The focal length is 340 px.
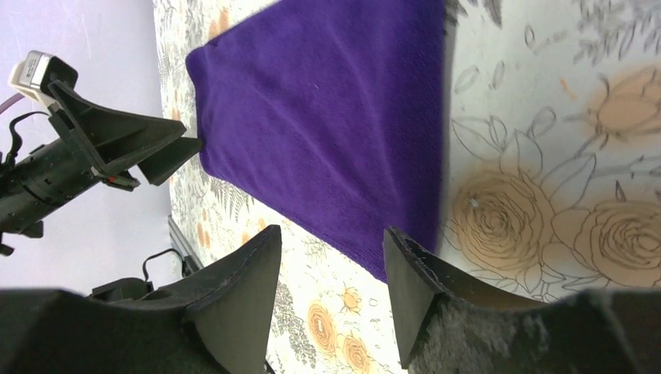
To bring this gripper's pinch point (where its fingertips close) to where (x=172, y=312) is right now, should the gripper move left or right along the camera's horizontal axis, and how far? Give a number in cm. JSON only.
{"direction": "left", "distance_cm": 2.4}

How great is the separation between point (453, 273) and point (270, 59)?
0.218m

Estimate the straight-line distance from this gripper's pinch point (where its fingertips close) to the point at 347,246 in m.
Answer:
0.062

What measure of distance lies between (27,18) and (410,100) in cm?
76.8

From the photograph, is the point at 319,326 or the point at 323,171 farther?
the point at 319,326

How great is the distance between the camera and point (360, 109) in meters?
0.183

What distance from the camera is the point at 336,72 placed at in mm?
197

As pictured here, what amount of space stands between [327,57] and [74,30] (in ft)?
2.244

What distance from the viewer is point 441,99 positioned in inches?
5.70

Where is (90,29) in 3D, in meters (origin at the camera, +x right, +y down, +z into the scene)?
(-0.467, -0.312, 0.643)

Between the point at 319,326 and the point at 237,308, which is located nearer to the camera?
the point at 237,308

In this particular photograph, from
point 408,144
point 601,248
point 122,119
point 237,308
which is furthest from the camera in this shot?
point 122,119

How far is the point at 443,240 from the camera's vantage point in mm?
154

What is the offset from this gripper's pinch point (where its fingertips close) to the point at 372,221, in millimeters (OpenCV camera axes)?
(23, -1, 37)

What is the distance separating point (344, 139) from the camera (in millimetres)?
195

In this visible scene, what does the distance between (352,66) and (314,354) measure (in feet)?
0.719

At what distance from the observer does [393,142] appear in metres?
0.164

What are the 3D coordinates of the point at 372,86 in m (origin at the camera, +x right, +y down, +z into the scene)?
(0.019, -0.053, 0.170)

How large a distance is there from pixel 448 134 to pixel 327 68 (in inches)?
3.64

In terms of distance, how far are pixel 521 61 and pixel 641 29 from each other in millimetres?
31

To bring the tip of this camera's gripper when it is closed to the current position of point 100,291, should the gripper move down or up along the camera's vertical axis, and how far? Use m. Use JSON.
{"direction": "down", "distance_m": 0.133}

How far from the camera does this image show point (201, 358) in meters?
0.062

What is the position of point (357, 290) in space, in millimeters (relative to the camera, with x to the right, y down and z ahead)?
(15, 62, 213)

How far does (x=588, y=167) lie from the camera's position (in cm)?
10.4

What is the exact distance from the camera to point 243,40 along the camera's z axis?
28.7cm

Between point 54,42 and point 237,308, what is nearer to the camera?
point 237,308

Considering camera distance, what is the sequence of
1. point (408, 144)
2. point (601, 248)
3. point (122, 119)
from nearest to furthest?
point (601, 248), point (408, 144), point (122, 119)
